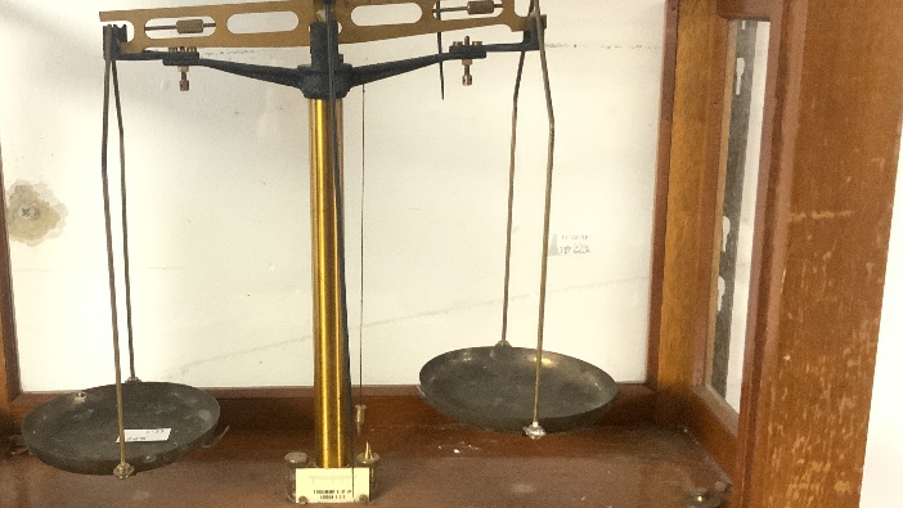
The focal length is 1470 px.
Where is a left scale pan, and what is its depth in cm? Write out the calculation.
Location: (98, 426)
Endpoints: (23, 439), (216, 416)
Span in pixels = √((216 − 23)² + (439 − 416)²) = 194 px
Actual span ≈ 8.4 cm
Distance = focal length × actual span ÷ span in pixels = 1470 × 8.4 ÷ 194 = 63.6 cm
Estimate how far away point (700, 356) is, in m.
0.73
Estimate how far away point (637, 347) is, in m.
0.77
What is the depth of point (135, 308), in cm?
77.2
